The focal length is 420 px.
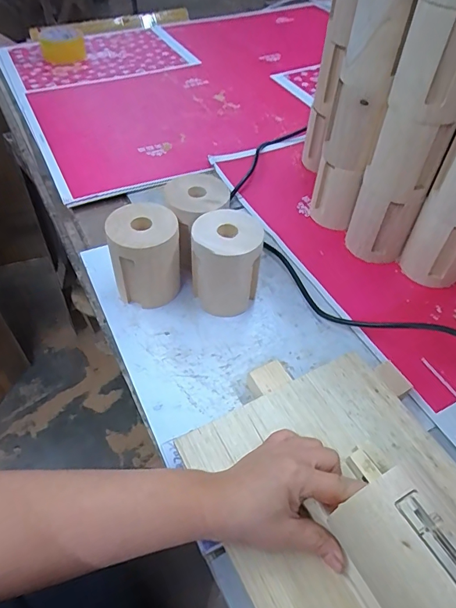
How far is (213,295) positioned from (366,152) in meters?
0.272

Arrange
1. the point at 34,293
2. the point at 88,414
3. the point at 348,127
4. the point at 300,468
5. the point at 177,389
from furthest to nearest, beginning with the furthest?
the point at 34,293, the point at 88,414, the point at 348,127, the point at 177,389, the point at 300,468

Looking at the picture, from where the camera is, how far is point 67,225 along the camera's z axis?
0.652 m

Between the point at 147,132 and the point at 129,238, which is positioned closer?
the point at 129,238

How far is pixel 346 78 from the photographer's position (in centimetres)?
50.6

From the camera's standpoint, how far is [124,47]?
1143 millimetres

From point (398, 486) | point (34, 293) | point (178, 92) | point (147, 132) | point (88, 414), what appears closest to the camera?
point (398, 486)

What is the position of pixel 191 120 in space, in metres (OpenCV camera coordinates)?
(-0.074, -0.369, 0.850)

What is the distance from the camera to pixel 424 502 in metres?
0.270

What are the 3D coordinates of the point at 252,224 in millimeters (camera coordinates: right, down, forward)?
(27, -90, 476)

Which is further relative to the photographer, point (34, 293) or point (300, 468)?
point (34, 293)

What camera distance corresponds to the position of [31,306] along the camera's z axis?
1392 mm

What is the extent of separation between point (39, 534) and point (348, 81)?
21.28 inches

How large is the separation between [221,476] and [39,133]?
0.746 meters

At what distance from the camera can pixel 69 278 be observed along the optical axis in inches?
46.22

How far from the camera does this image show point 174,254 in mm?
491

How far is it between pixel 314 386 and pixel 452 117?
1.033ft

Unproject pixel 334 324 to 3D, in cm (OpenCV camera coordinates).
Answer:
(12.9, 2.5, 51.2)

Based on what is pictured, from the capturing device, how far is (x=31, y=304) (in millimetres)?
1401

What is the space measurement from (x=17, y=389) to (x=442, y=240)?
112.8 centimetres

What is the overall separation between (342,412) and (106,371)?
973mm

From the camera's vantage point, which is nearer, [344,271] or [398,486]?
[398,486]

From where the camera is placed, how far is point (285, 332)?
0.506 m
